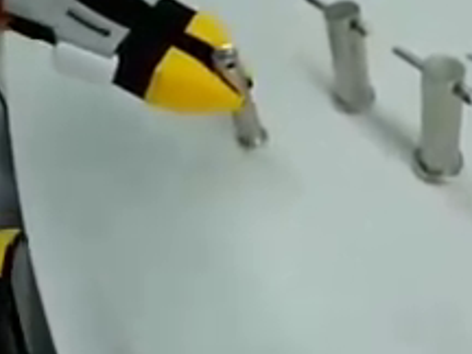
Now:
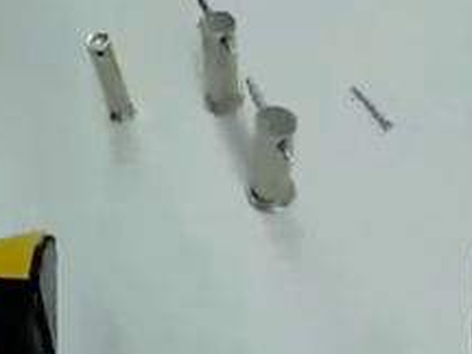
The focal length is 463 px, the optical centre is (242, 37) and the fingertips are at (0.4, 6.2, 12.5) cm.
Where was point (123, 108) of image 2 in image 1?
[254, 132]
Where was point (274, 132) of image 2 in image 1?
[444, 78]
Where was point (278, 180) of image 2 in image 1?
[449, 146]
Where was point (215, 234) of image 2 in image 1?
[394, 214]
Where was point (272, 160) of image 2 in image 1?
[445, 112]
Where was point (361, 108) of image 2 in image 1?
out of view
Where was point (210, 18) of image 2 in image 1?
[331, 10]
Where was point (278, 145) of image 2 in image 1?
[453, 90]
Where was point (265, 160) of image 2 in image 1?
[435, 117]
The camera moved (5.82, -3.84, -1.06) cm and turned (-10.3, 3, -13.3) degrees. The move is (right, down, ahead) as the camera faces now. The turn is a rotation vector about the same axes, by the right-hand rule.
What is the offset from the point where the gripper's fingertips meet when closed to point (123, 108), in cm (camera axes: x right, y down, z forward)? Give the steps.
In image 1: (254, 132)
Lens distortion: small
With the camera's turn undone = (254, 132) rotated by (10.3, -3, 13.3) degrees = (218, 46)
Parallax in x = 218 - 123 = 95 px
Pixels from centre = 218 - 242 = -24 px
Depth = (focal length * move right - pixels from centre * move ahead) / parallax = (463 * 5.82 - (-24) * (-1.06)) / 95 = (2694.66 - 25.44) / 95 = 2669.22 / 95 = 28.1 cm
Right of the camera: about -7.4 cm
Down from the camera: about 4.4 cm
From the fingertips = (right, down, depth) - fingertips = (-7.4, 4.4, 28.1) - (0.4, 6.2, 12.5) = (-7.8, -1.8, 15.6) cm
Between the fingers? no
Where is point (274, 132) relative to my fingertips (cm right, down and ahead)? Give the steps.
In image 1: (444, 78)
Lens distortion: too large to triangulate
Depth by eye: about 19.1 cm
Right of the camera = (x - centre x) * depth / focal length = (274 - 242) * 19.1 / 463 = 1.3 cm
Down from the camera = (y - centre y) * depth / focal length = (132 - 37) * 19.1 / 463 = 3.9 cm
From the fingertips = (right, down, depth) - fingertips = (1.3, 3.9, 19.1) - (0.4, 6.2, 12.5) = (0.9, -2.3, 6.6) cm
Between the fingers? no
